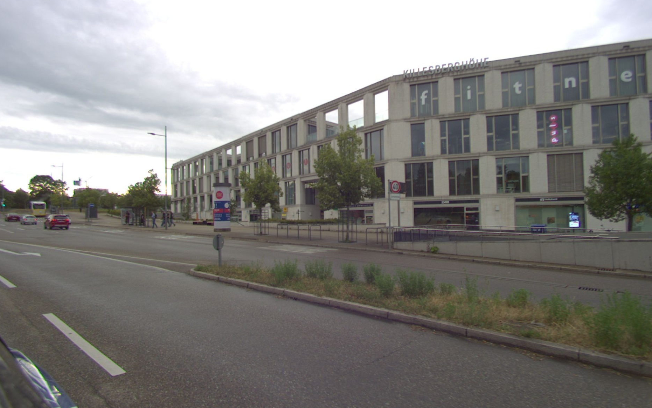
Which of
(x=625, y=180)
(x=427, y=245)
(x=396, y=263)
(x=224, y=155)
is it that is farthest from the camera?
(x=224, y=155)

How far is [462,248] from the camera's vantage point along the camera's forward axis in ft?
47.2

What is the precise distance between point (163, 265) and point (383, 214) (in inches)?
1127

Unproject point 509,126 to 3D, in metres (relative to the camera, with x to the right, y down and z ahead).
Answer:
(17.21, -7.03, 33.14)

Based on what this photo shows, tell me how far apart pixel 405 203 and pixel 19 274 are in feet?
103

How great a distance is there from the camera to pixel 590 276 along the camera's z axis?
33.3 feet

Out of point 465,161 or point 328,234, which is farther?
point 465,161

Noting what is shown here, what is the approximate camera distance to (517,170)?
36.8 metres

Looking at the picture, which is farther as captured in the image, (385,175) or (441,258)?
(385,175)

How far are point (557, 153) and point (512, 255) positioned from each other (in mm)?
24175

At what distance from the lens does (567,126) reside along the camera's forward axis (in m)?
31.8

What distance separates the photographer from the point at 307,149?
47172 mm

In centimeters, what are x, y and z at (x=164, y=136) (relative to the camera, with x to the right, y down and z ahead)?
(-1629, -662, 3497)

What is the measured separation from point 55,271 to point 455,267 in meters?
11.5

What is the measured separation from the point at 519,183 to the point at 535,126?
21.4ft

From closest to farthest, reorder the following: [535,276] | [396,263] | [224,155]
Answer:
[535,276] → [396,263] → [224,155]

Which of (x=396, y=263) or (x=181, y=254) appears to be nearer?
(x=396, y=263)

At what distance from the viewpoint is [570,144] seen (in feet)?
104

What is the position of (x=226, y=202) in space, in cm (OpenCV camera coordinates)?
(-859, -15, 3005)

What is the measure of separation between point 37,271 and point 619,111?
133 ft

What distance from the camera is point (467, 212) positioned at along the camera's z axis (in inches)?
1335

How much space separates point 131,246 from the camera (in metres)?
18.6

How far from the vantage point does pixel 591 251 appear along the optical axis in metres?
11.6
